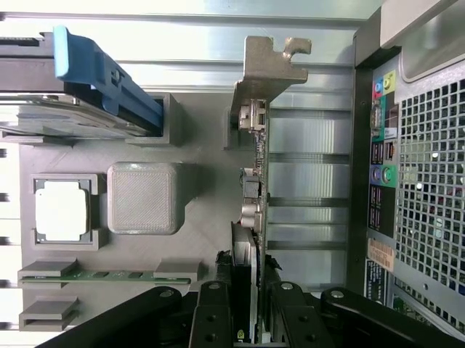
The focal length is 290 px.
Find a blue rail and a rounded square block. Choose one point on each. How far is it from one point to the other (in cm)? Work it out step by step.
Blue rail: at (109, 76), depth ~ 11.5 cm
Rounded square block: at (141, 198), depth ~ 11.0 cm
Offset across the image ~ 5.1 cm
Depth offset = 11.5 - 11.0 = 0.5 cm
Total distance = sqrt(offset across the image**2 + depth offset**2) = sqrt(5.1**2 + 0.5**2) = 5.1 cm
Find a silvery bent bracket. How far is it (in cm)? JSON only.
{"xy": [270, 69], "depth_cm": 10.0}
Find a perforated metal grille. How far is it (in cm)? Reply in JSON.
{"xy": [436, 196], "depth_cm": 16.4}
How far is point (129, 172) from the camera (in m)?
0.110
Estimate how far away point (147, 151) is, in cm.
24.9
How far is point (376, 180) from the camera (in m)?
0.228
